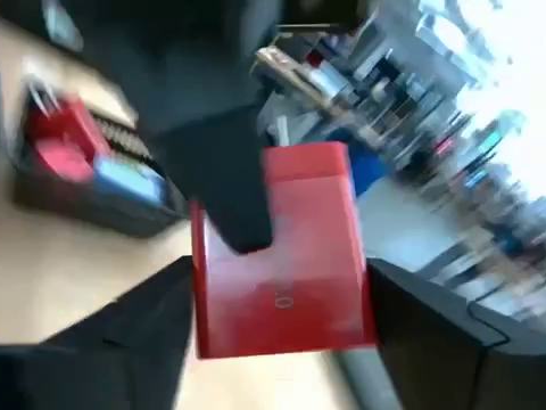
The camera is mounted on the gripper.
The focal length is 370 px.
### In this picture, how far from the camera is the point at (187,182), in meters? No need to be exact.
0.09

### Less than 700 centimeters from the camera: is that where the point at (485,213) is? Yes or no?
yes

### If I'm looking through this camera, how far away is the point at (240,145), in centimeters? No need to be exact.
9

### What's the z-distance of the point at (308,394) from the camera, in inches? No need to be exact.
14

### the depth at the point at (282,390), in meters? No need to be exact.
0.33

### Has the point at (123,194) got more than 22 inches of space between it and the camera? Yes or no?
no

